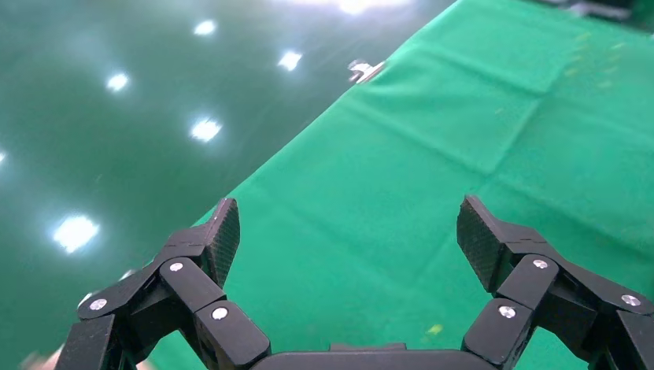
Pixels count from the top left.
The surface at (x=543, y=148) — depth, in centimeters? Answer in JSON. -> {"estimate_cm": 59.8}
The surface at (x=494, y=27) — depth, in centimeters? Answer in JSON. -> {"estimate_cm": 81.0}
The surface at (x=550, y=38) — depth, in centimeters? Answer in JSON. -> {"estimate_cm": 77.6}
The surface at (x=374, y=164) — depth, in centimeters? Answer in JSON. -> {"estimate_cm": 59.5}
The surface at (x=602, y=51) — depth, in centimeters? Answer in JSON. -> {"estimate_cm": 74.2}
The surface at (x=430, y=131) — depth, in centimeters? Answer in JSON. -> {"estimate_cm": 63.4}
